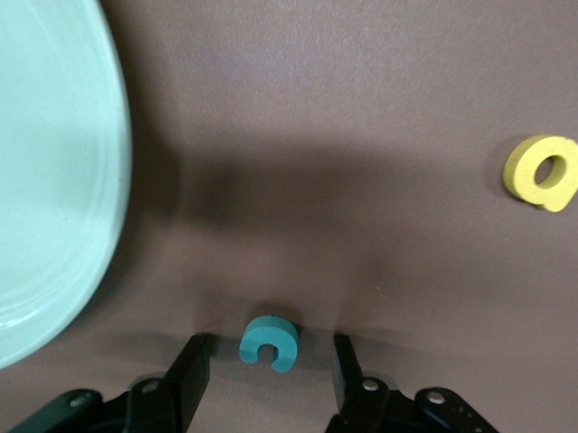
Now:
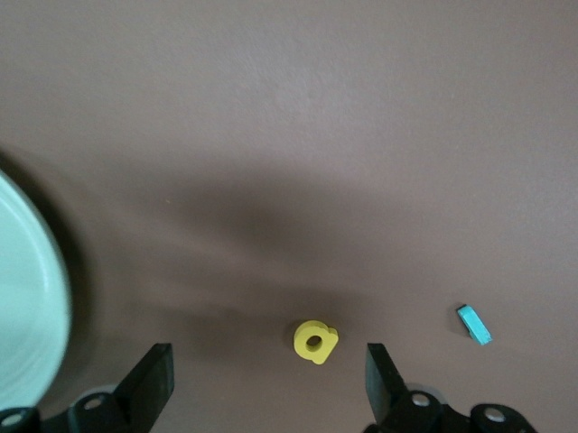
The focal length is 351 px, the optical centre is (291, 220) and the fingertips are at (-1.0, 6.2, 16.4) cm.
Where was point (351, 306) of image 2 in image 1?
out of view
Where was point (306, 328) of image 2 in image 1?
[538, 143]
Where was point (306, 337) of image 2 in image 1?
[537, 160]
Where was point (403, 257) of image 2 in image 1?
out of view
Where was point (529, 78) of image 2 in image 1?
out of view
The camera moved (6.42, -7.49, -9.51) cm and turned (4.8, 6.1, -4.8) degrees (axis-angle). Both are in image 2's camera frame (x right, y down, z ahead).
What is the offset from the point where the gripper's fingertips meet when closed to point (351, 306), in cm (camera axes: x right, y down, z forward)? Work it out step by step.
Same point in image 1: out of view, so can't triangulate
Depth ≈ 22.4 cm
Right of the camera = (x - centre x) * depth / focal length = (351 - 291) * 22.4 / 351 = 3.8 cm
Down from the camera = (y - centre y) * depth / focal length = (306 - 220) * 22.4 / 351 = 5.5 cm
Offset = (right, down, depth) - fingertips = (3.8, 5.5, 22.4) - (-1.0, 6.2, 16.4) = (4.8, -0.7, 6.0) cm
If I closed now, would that point be between the fingertips? no
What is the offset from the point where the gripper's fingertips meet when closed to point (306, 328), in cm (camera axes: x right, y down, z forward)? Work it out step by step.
Same point in image 1: (538, 143)
Lens distortion: small
With the camera's turn undone = (538, 143) rotated by (-4.8, -6.1, 4.8) degrees = (487, 195)
Shift in x = 487 - 306 = 181 px
Pixels from centre = 487 - 291 = 196 px
Depth = (focal length * move right - pixels from centre * move ahead) / shift = (351 * 6.42 - 196 * (-9.51)) / 181 = (2253.42 - (-1863.96)) / 181 = 4117.38 / 181 = 22.7 cm
Right of the camera = (x - centre x) * depth / focal length = (306 - 291) * 22.7 / 351 = 1.0 cm
Down from the camera = (y - centre y) * depth / focal length = (328 - 220) * 22.7 / 351 = 7.0 cm
Offset = (right, down, depth) - fingertips = (1.0, 7.0, 22.7) - (-1.0, 6.2, 16.4) = (2.0, 0.8, 6.3) cm
If I closed now, would that point be between the fingertips? no
